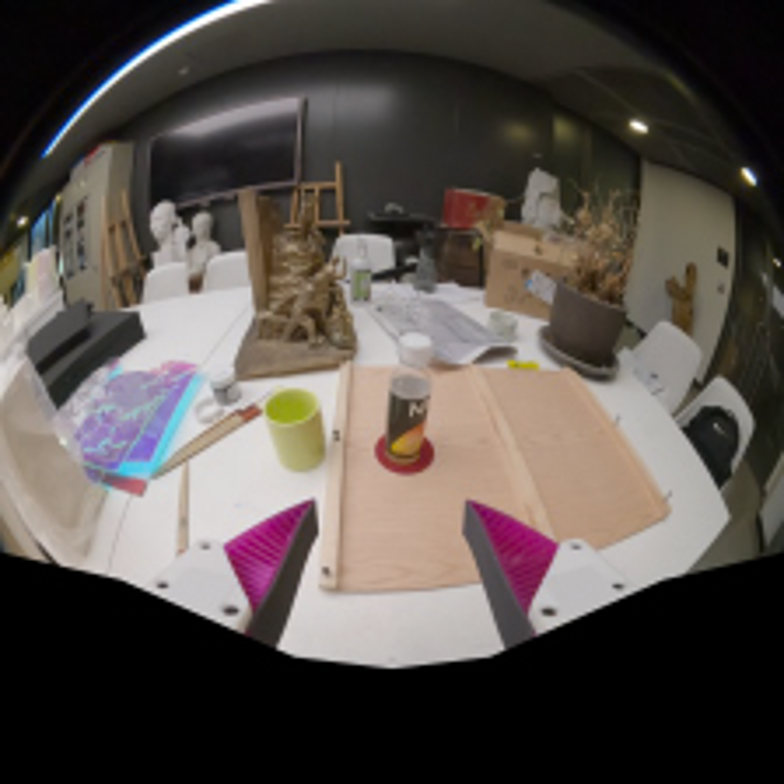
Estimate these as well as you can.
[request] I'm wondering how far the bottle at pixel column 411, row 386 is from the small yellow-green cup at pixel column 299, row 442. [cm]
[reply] about 16 cm
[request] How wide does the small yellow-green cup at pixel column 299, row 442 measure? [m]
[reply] about 0.07 m
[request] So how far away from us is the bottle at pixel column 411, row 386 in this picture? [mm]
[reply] about 372 mm
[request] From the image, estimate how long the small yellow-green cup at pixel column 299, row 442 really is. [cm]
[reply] about 12 cm
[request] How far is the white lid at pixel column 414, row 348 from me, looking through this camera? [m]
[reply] about 0.35 m
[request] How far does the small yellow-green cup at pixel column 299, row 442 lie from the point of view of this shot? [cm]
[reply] about 39 cm
